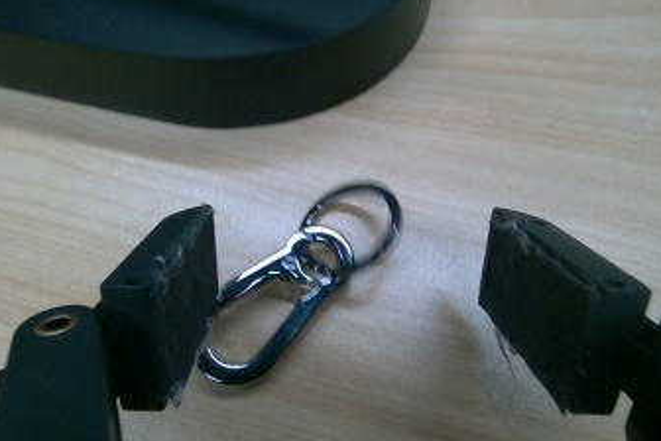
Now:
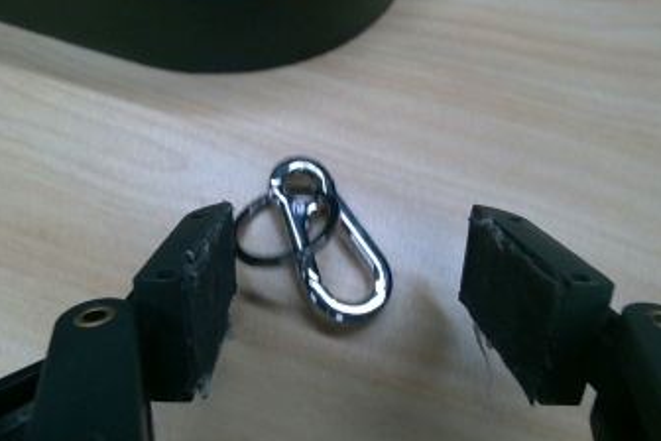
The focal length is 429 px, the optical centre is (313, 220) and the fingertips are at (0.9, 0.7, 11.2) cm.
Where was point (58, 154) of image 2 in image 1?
[104, 221]
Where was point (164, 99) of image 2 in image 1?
[202, 157]
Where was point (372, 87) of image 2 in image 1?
[408, 126]
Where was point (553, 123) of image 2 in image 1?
[600, 145]
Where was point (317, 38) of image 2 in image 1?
[347, 83]
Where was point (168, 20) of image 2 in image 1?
[203, 82]
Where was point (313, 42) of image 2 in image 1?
[343, 87]
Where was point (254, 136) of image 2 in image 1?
[294, 187]
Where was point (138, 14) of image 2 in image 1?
[175, 79]
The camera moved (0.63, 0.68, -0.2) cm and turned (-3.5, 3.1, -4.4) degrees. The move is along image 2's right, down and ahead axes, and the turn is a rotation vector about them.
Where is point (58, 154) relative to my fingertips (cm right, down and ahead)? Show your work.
Same point in image 1: (104, 221)
Lens distortion: small
Corrected for the turn = (104, 221) rotated by (3.5, -3.1, 4.4) degrees = (75, 177)
Parallax in y = 177 − 154 = 23 px
Pixels from centre = 177 − 220 = -43 px
Depth = (focal length × move down − pixels from centre × move ahead) / parallax = (429 × 0.68 − (-43) × (-0.2)) / 23 = (291.72 − 8.6) / 23 = 283.12 / 23 = 12.3 cm
Right of the camera = (x − centre x) × depth / focal length = (58 − 313) × 12.3 / 429 = -7.3 cm
Down from the camera = (y − centre y) × depth / focal length = (154 − 220) × 12.3 / 429 = -1.9 cm
Offset = (right, down, depth) − fingertips = (-7.3, -1.9, 12.3) − (0.9, 0.7, 11.2) = (-8.2, -2.6, 1.1) cm
Would closing now pinch that exact spot? no
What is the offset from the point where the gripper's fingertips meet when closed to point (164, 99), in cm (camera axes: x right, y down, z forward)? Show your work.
Same point in image 1: (202, 157)
Lens distortion: small
Corrected for the turn = (202, 157) rotated by (3.5, -3.1, 4.4) degrees = (182, 119)
Parallax in y = 119 − 99 = 20 px
Pixels from centre = 119 − 220 = -101 px
Depth = (focal length × move down − pixels from centre × move ahead) / parallax = (429 × 0.68 − (-101) × (-0.2)) / 20 = (291.72 − 20.2) / 20 = 271.52 / 20 = 13.6 cm
Right of the camera = (x − centre x) × depth / focal length = (164 − 313) × 13.6 / 429 = -4.7 cm
Down from the camera = (y − centre y) × depth / focal length = (99 − 220) × 13.6 / 429 = -3.8 cm
Offset = (right, down, depth) − fingertips = (-4.7, -3.8, 13.6) − (0.9, 0.7, 11.2) = (-5.6, -4.5, 2.4) cm
Would closing now pinch that exact spot? no
